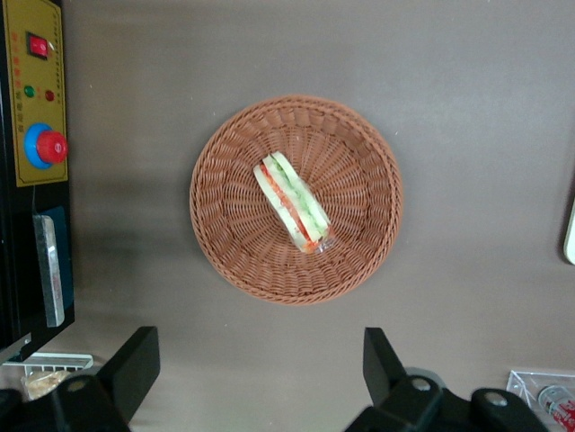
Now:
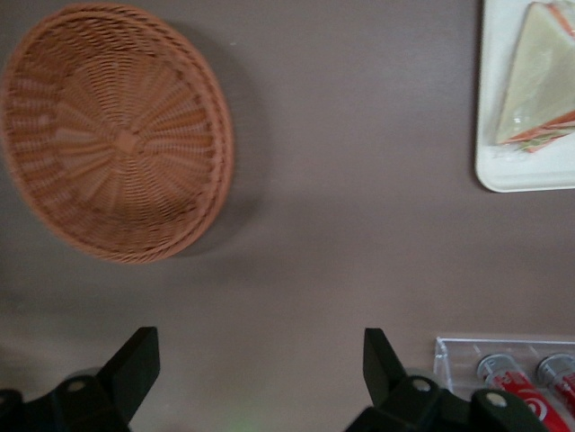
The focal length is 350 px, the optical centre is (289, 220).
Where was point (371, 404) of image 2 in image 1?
on the gripper
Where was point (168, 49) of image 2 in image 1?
[361, 138]
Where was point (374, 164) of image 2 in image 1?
[488, 236]
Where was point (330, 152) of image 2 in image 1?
[456, 224]
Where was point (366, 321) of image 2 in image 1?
[458, 355]
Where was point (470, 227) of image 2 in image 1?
[551, 288]
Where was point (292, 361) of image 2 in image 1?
hidden
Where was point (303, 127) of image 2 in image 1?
[439, 203]
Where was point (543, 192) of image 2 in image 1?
out of view
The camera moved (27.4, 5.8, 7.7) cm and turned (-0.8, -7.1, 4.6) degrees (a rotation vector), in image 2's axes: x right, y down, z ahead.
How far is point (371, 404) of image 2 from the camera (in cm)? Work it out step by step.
In image 1: it moves with the camera, so can't triangulate
Depth ~ 51.4 cm
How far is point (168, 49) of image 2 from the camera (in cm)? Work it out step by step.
In image 1: (361, 138)
Lens distortion: small
With the camera's turn undone = (361, 138) rotated by (0.8, 7.1, -4.6) degrees = (401, 123)
Shift in x = 401 - 168 = 233 px
Pixels from centre = 401 - 289 = 112 px
Depth = (focal length * move right - pixels from centre * move ahead) / shift = (350 * 27.4 - 112 * 7.7) / 233 = (9590 - 862.4) / 233 = 8727.6 / 233 = 37.5 cm
